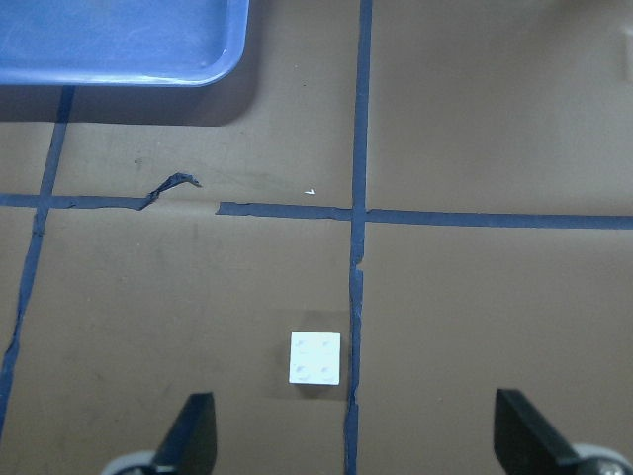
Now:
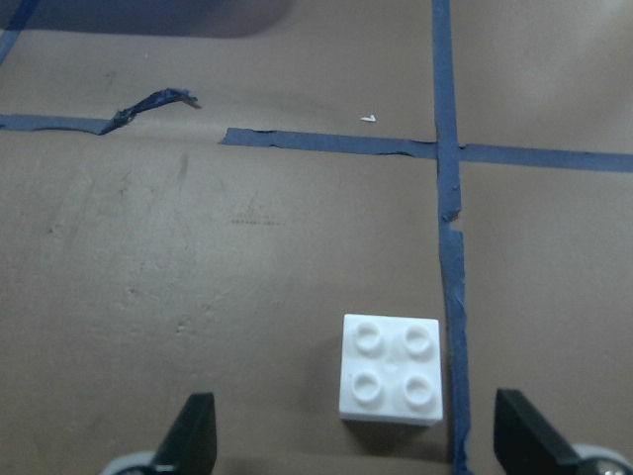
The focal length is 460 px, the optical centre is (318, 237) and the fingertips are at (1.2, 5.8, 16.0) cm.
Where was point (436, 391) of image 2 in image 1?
[336, 372]
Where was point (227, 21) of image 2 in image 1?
[211, 112]
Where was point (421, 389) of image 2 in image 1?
[329, 371]
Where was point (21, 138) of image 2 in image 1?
[88, 214]
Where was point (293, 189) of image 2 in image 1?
[262, 245]
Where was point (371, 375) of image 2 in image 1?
[304, 365]
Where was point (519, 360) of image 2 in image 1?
[388, 346]
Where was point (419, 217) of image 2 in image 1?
[338, 262]
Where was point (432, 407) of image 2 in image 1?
[334, 379]
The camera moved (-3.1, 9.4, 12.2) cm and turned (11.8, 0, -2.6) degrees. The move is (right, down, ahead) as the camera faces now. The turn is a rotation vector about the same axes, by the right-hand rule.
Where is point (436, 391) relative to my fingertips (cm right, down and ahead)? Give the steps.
Match in image 1: (336, 372)
Lens distortion: small
Without the rotation = (336, 372) rotated by (-11.8, 0, 2.6) degrees = (329, 484)
Shift in x = 329 - 436 = -107 px
Pixels from centre = 329 - 318 = 11 px
Depth = (focal length * move right - pixels from centre * move ahead) / shift = (460 * (-3.1) - 11 * 12.2) / (-107) = (-1426 - 134.2) / (-107) = -1560.2 / (-107) = 14.6 cm
Right of the camera = (x - centre x) * depth / focal length = (436 - 318) * 14.6 / 460 = 3.7 cm
Down from the camera = (y - centre y) * depth / focal length = (391 - 237) * 14.6 / 460 = 4.9 cm
Offset = (right, down, depth) - fingertips = (3.7, 4.9, 14.6) - (1.2, 5.8, 16.0) = (2.5, -0.9, -1.4) cm
Between the fingers? maybe
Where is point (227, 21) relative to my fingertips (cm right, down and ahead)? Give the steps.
Match in image 1: (211, 112)
Lens distortion: small
Without the rotation = (211, 112) rotated by (-11.8, 0, 2.6) degrees = (218, 205)
Shift in y = 205 - 21 = 184 px
Pixels from centre = 205 - 237 = -32 px
Depth = (focal length * move down - pixels from centre * move ahead) / shift = (460 * 9.4 - (-32) * 12.2) / 184 = (4324 - (-390.4)) / 184 = 4714.4 / 184 = 25.6 cm
Right of the camera = (x - centre x) * depth / focal length = (227 - 318) * 25.6 / 460 = -5.1 cm
Down from the camera = (y - centre y) * depth / focal length = (21 - 237) * 25.6 / 460 = -12.0 cm
Offset = (right, down, depth) - fingertips = (-5.1, -12.0, 25.6) - (1.2, 5.8, 16.0) = (-6.3, -17.8, 9.6) cm
Between the fingers? no
